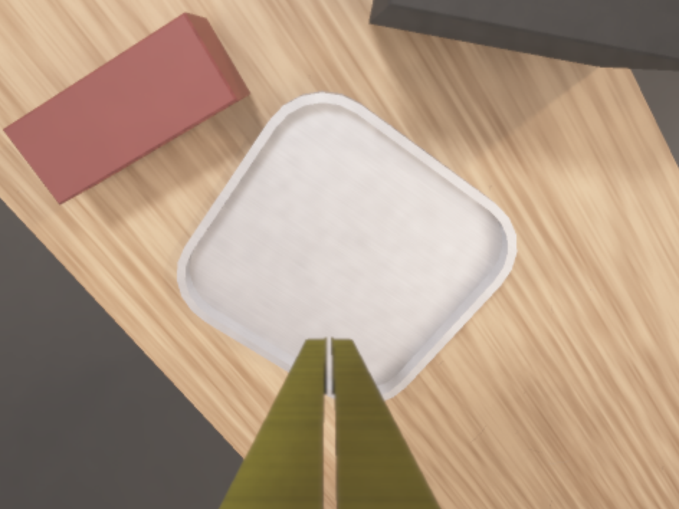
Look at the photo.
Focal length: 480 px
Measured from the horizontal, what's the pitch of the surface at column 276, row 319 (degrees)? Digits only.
0

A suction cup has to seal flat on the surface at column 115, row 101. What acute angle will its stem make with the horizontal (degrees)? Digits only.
90

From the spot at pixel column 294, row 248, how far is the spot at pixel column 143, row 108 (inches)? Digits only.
3.9

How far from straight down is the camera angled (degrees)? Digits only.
23

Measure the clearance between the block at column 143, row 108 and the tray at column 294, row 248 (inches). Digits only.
0.6

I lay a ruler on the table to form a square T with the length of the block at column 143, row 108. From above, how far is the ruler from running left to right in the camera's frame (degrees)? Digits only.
63

